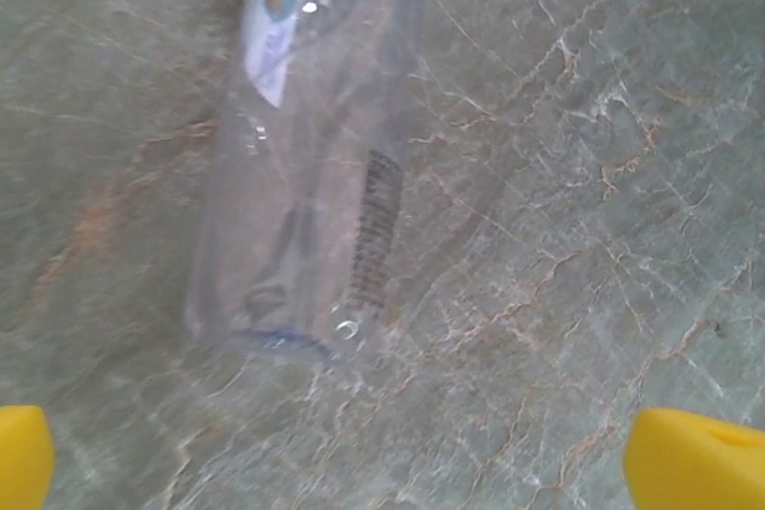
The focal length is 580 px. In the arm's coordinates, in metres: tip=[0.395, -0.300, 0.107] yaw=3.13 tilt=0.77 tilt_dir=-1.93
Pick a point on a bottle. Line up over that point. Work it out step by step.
Bottle: at (305, 175)
Where the gripper would land: (249, 406)
Gap right in the picture ≈ 0.004 m
Gap up in the picture ≈ 0.057 m
Picture right, in the arm's axes = (cos(yaw), sin(yaw)) = (cos(3.13), sin(3.13)) = (-1.000, 0.012)
Picture up, in the arm's axes = (-sin(yaw), cos(yaw)) = (-0.012, -1.000)
Move = gap right × picture right + gap up × picture up = 0.004 × (-1.000, 0.012) + 0.057 × (-0.012, -1.000) = (-0.005, -0.057) m
Goal = tip + move = (0.395, -0.300) + (-0.005, -0.057) = (0.390, -0.357) m
Length of the move = √((-0.005)² + (-0.057)²) = 0.057 m
Lined up to begin with (within 0.02 m)? 0.057 ≥ 0.02, so no
